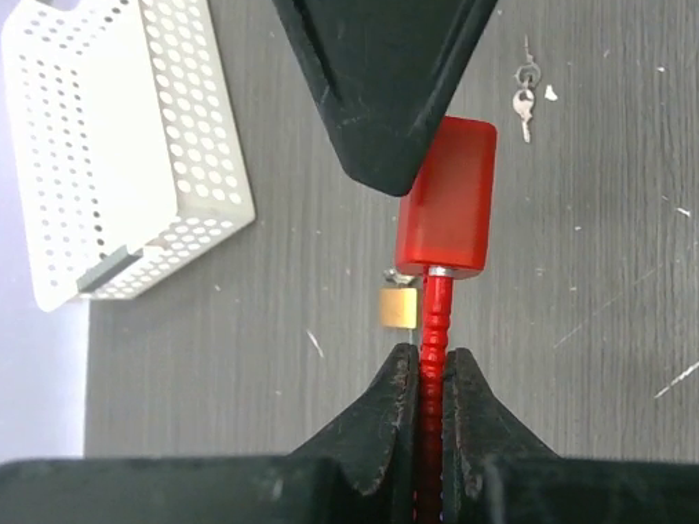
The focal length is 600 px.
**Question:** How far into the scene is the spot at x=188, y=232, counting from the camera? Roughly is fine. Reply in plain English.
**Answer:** The spot at x=188, y=232 is at a depth of 48 cm.

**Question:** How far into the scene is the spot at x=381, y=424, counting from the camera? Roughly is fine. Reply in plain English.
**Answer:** The spot at x=381, y=424 is at a depth of 9 cm.

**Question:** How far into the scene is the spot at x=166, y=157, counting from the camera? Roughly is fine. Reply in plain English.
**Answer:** The spot at x=166, y=157 is at a depth of 44 cm.

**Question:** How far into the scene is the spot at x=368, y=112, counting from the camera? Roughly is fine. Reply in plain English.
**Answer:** The spot at x=368, y=112 is at a depth of 10 cm.

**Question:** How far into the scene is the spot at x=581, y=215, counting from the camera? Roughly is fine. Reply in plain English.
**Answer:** The spot at x=581, y=215 is at a depth of 33 cm.

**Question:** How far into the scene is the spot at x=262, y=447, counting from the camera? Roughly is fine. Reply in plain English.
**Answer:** The spot at x=262, y=447 is at a depth of 48 cm.

